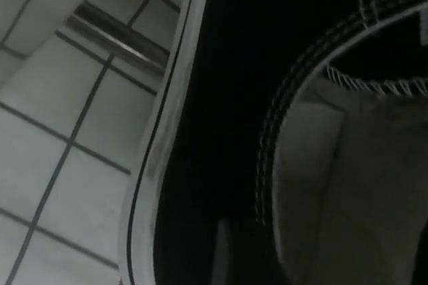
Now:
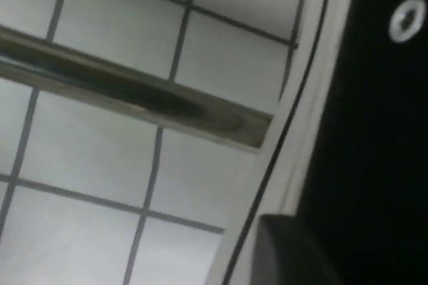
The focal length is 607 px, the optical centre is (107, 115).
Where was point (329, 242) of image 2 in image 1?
on the gripper
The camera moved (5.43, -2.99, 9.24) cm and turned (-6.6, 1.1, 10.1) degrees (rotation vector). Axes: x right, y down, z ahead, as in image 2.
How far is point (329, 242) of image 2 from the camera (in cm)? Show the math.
Same point in image 1: it moves with the camera, so can't triangulate
Depth by eye ≈ 10.9 cm
